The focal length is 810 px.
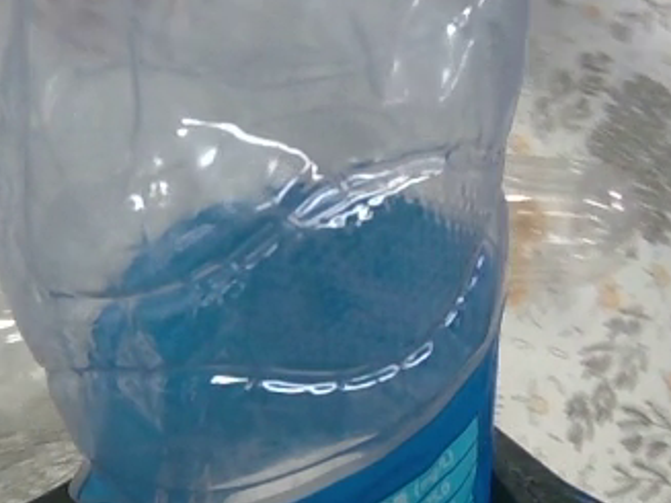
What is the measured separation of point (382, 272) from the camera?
0.09 m

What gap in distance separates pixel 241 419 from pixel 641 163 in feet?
1.60

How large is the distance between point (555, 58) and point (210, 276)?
48.7cm

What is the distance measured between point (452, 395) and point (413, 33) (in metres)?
0.04

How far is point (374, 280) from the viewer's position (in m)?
0.09

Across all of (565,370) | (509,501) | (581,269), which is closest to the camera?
(509,501)

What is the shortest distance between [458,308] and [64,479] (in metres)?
0.26

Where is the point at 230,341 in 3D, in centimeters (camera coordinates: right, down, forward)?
(-1.1, 0.9, 8.3)

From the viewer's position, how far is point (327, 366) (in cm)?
8.5

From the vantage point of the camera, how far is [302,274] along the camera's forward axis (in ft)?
0.28

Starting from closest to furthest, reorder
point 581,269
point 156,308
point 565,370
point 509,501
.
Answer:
point 156,308 → point 509,501 → point 565,370 → point 581,269

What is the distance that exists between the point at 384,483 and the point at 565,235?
40.3 centimetres

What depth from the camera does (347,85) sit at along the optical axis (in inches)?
3.64

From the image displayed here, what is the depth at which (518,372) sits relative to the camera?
0.41m

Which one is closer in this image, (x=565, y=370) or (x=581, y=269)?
(x=565, y=370)

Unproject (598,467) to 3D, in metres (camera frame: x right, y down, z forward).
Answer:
(0.137, 0.112, 0.408)

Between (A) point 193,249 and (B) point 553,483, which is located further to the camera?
(B) point 553,483

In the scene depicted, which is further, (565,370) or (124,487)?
(565,370)

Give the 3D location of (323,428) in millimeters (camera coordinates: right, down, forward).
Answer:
(-1, 19, 84)

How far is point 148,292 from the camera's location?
3.22 inches

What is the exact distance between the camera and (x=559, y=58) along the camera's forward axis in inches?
20.84

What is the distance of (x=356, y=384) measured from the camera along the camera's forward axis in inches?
3.38

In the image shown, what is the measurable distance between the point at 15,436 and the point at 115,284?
0.843 feet
